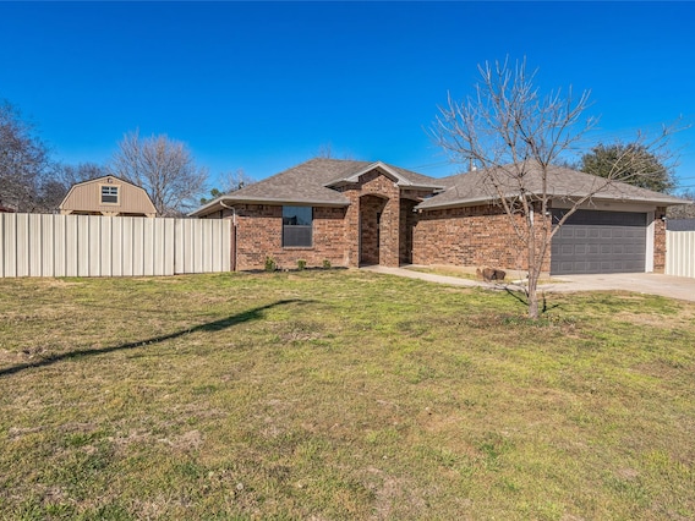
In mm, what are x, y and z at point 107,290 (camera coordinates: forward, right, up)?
(10351, -5544, -690)

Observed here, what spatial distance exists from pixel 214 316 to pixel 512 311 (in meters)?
5.22

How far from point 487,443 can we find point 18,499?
107 inches

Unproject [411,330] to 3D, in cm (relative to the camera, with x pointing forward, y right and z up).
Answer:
(646, 91, -100)

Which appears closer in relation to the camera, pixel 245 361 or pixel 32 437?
pixel 32 437

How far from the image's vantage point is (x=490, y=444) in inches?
119

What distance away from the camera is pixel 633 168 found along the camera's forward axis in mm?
6959

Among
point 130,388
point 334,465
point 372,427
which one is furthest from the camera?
point 130,388

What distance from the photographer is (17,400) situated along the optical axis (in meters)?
3.53

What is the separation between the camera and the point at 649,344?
5.90 m

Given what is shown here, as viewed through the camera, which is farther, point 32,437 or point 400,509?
point 32,437

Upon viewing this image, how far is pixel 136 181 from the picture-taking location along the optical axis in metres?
39.1

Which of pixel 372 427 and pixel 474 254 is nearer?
pixel 372 427

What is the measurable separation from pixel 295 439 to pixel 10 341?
14.2 ft

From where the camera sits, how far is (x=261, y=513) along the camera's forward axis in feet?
7.32

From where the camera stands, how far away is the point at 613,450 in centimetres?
299

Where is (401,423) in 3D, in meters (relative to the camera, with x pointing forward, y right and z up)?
(3.33, 0.40, -1.19)

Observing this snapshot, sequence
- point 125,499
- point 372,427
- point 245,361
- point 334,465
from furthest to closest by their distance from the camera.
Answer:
1. point 245,361
2. point 372,427
3. point 334,465
4. point 125,499

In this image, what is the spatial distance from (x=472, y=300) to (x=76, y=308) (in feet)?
24.8

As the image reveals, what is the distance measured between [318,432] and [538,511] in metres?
1.43

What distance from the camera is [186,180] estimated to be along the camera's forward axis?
40.2 meters

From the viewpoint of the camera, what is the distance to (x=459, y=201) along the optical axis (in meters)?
16.5

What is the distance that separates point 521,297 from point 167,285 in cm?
860
